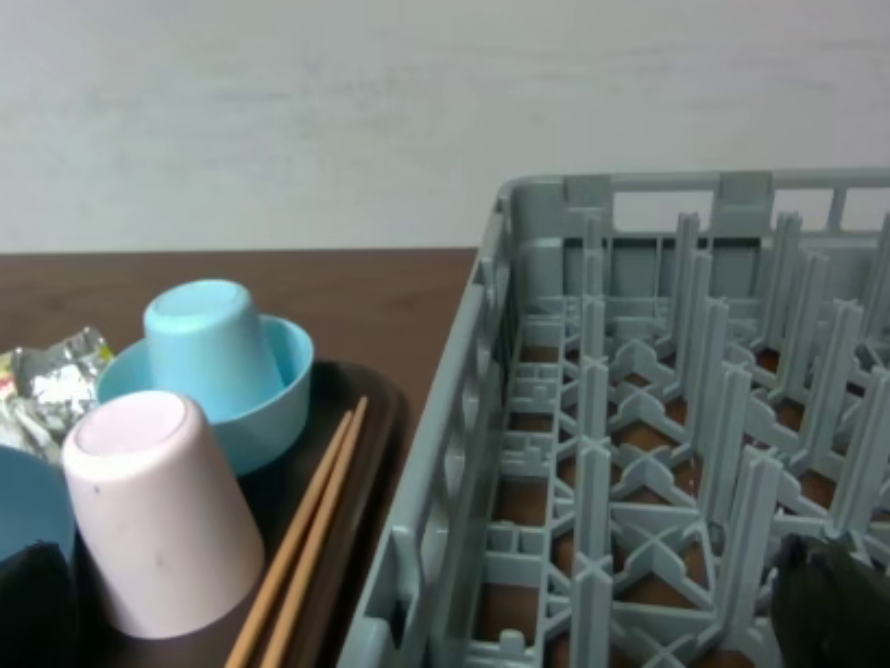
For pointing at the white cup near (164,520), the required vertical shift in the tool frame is down.
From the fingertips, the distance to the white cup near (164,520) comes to 200 mm.
